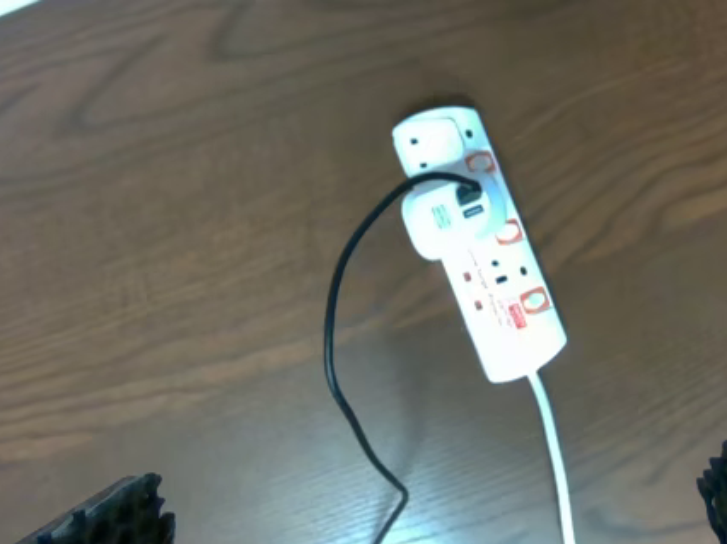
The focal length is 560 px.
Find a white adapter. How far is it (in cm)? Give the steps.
Location: (466, 231)
Endpoints: (419, 113), (525, 375)
Span in pixels = sqrt((525 - 419)^2 + (375 - 113)^2) = 283 px
Physical span: about 20.8 cm
Depth = focal length * physical span / span in pixels = 560 * 20.8 / 283 = 41.2 cm
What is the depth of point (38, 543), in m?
0.071
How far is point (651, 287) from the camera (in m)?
0.428
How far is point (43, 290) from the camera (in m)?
0.448
